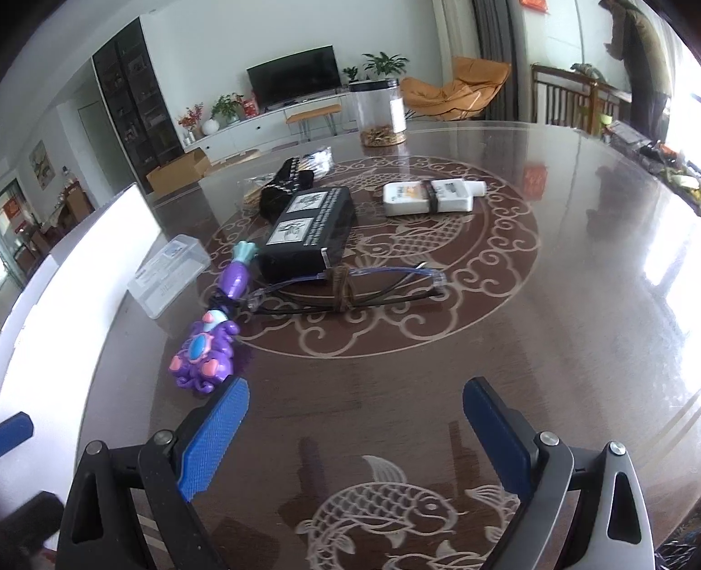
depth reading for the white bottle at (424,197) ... 10.1 inches.
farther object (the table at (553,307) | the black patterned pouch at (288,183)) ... The black patterned pouch.
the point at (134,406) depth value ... 6.5 inches.
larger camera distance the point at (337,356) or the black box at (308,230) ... The black box at (308,230).
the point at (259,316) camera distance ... 8.2 inches.
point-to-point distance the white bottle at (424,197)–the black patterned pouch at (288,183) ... 5.8 inches.
